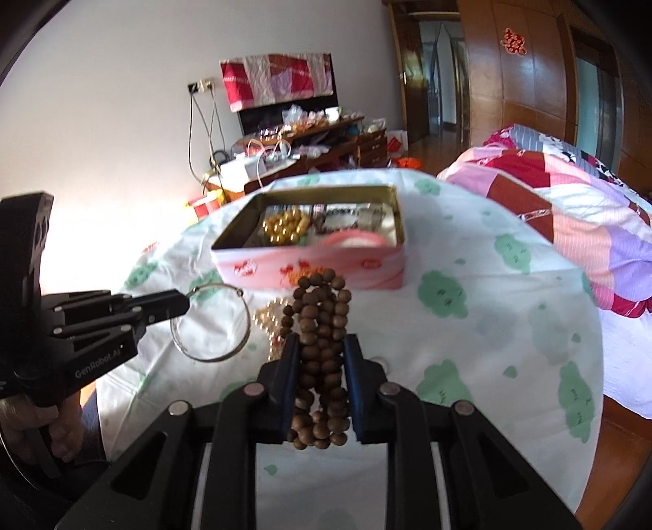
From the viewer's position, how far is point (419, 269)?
23.9 centimetres

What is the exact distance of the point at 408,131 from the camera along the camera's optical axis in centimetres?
264.4

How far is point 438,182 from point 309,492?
444 mm

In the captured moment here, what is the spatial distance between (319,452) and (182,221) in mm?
1604

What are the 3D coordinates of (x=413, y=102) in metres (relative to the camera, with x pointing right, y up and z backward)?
(1.256, 2.309, -2.528)

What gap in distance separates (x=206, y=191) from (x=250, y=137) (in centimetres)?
43.8

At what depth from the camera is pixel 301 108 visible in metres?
1.469

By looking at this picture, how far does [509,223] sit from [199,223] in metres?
0.475

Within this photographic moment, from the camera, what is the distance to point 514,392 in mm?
124

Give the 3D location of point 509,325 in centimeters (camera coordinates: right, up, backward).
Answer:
(16.2, -4.1, -16.4)

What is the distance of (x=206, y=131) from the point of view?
1232 mm

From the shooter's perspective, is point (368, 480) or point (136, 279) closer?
point (368, 480)

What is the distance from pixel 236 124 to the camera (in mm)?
1333

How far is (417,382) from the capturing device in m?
0.155

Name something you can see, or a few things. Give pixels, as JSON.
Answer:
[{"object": "bangle", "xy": [212, 324]}]

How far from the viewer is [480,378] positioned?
0.142m

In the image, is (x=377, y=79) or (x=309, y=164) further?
(x=377, y=79)

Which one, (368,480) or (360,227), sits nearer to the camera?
(368,480)
